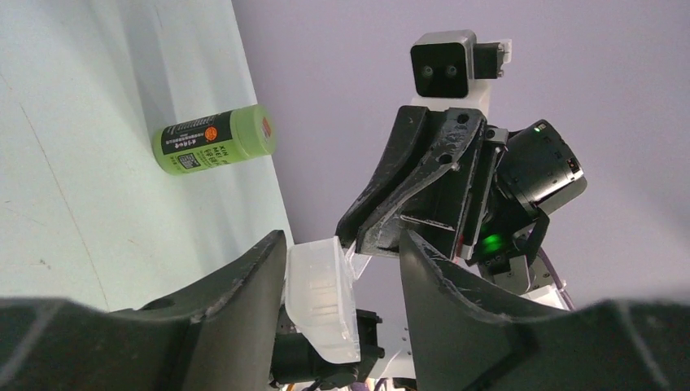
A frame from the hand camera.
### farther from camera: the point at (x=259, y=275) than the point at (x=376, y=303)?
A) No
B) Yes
A)

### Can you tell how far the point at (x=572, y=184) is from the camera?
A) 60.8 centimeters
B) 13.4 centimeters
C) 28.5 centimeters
C)

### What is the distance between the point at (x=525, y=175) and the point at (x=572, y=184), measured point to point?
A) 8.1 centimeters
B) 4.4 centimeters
B)

